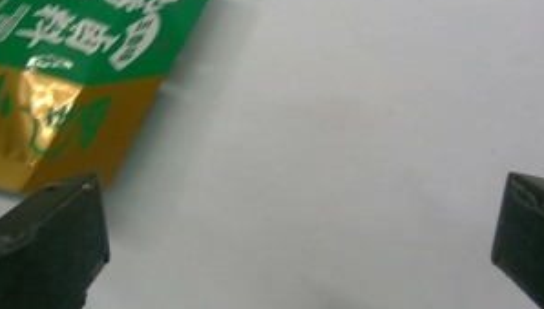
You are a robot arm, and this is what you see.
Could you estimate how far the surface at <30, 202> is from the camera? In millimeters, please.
72 mm
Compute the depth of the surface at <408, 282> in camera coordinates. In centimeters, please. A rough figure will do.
15 cm
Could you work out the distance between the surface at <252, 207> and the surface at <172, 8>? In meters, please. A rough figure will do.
0.12 m
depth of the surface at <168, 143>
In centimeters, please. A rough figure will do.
19 cm
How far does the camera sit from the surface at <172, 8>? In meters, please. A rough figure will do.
0.21 m
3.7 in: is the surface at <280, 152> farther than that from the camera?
yes
